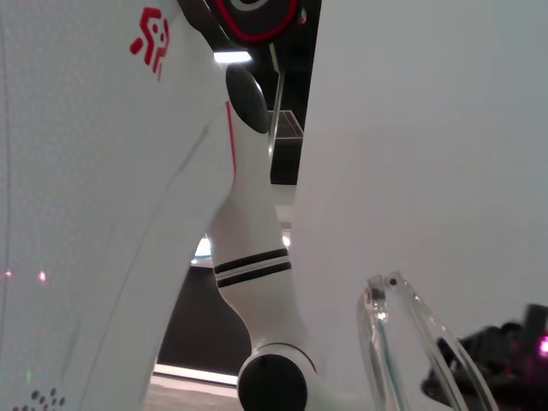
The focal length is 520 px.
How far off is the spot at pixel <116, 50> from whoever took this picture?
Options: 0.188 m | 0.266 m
0.188 m
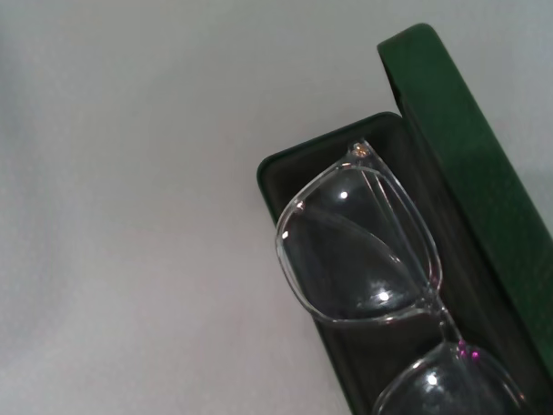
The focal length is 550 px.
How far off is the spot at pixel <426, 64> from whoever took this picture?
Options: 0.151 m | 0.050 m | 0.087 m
0.151 m
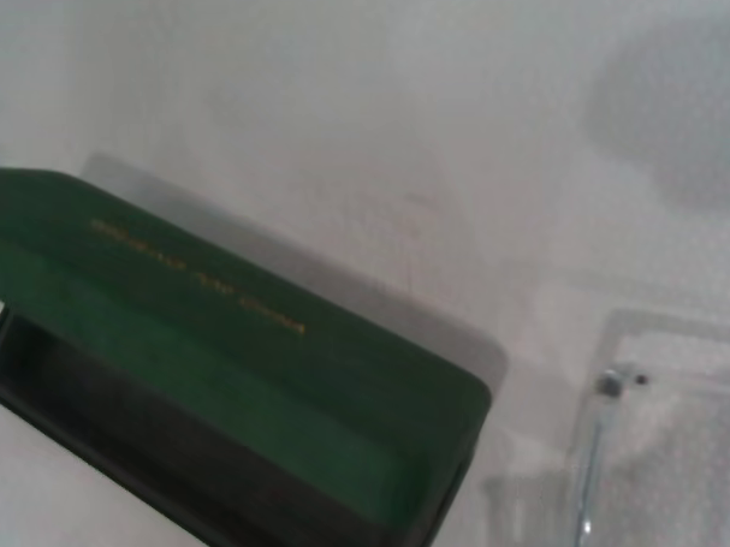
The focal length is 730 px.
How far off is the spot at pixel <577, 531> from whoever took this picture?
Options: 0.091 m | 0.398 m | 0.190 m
0.190 m
